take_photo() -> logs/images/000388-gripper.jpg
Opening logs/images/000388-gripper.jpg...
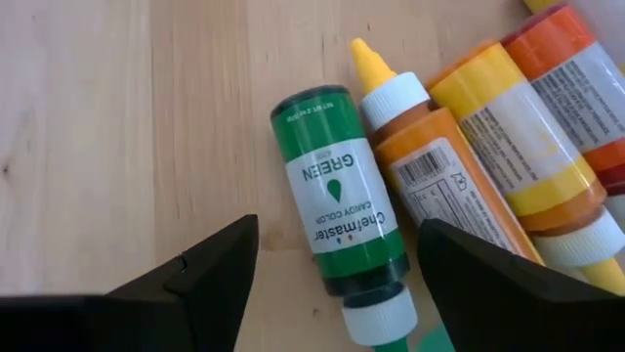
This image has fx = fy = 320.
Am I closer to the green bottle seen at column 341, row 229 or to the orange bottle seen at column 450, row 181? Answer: Among the green bottle seen at column 341, row 229 and the orange bottle seen at column 450, row 181, the end effector's fingertips are closer to the green bottle.
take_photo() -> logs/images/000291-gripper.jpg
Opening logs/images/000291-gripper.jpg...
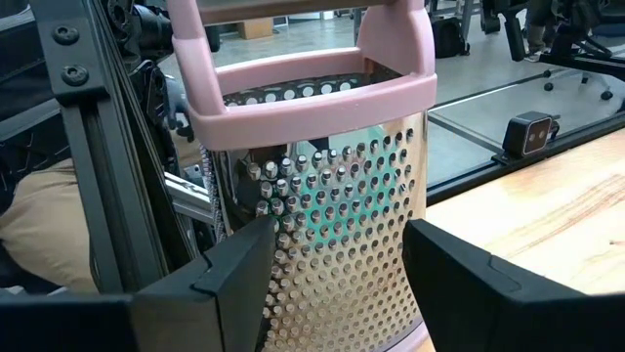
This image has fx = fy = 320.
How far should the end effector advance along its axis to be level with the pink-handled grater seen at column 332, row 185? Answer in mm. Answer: The approach-axis offset between the TCP and the pink-handled grater seen at column 332, row 185 is 33 mm.
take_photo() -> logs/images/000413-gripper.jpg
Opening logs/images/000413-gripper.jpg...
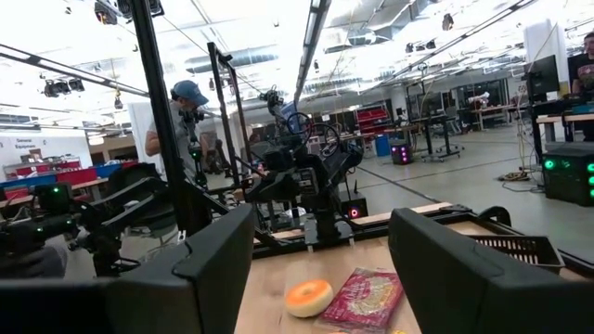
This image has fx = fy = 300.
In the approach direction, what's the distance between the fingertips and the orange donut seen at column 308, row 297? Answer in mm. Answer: Ignoring sideways offset, the orange donut seen at column 308, row 297 is ahead of the fingertips along the tool axis by 291 mm.
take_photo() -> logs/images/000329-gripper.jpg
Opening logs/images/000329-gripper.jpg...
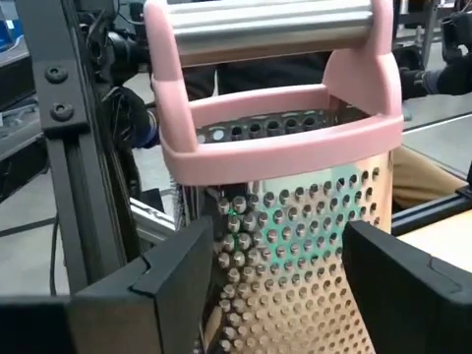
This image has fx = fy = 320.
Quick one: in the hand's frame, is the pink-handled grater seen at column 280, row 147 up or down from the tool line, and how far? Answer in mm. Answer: According to the wrist camera, the pink-handled grater seen at column 280, row 147 sits relative to the claw's center line at 21 mm up.
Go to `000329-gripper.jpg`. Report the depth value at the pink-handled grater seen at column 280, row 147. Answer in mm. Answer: Along the camera's viewing axis, the pink-handled grater seen at column 280, row 147 is 128 mm out.
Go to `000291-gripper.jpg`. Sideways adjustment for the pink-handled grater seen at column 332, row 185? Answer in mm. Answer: The arm's lateral step to align the jaws with the pink-handled grater seen at column 332, row 185 is 1 mm to the left.
